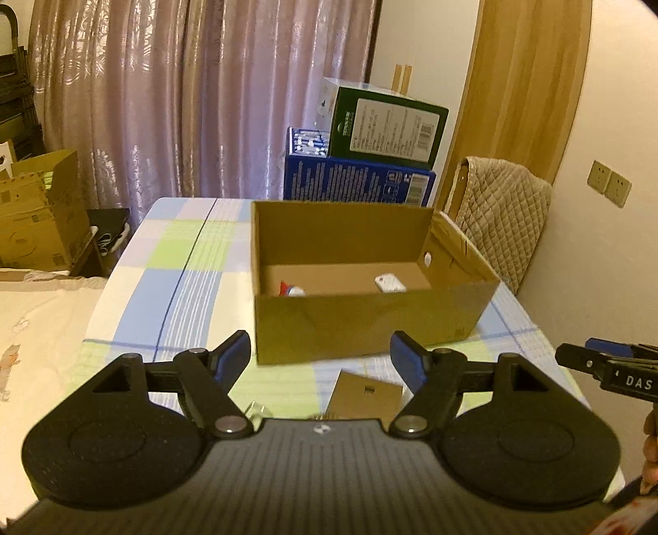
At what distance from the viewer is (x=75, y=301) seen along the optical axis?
70.7 centimetres

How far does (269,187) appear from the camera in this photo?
62.51 inches

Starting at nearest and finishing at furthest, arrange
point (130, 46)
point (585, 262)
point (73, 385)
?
point (73, 385) → point (585, 262) → point (130, 46)

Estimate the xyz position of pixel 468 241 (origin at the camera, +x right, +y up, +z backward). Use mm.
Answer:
(239, 32, -461)

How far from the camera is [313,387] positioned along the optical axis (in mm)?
369

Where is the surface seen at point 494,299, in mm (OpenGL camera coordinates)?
(353, -78, -553)

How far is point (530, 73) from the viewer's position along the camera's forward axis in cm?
60.8

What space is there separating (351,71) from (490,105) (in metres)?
0.855

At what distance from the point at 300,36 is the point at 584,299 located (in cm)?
156.6

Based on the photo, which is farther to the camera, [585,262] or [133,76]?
[133,76]

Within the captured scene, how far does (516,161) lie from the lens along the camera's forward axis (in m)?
0.780

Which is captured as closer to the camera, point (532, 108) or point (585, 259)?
point (532, 108)

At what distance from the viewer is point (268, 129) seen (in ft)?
4.576

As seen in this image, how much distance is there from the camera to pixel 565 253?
81.8cm

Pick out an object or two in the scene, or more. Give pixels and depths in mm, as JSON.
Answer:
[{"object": "blue carton", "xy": [358, 185], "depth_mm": 540}, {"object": "open brown cardboard box", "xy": [370, 325], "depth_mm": 370}, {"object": "checked tablecloth", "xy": [185, 268], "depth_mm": 512}, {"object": "green carton", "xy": [387, 128], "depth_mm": 482}]

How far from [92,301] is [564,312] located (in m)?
1.538

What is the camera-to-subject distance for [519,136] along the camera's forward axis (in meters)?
0.732

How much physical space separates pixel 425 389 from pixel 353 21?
159.1 cm
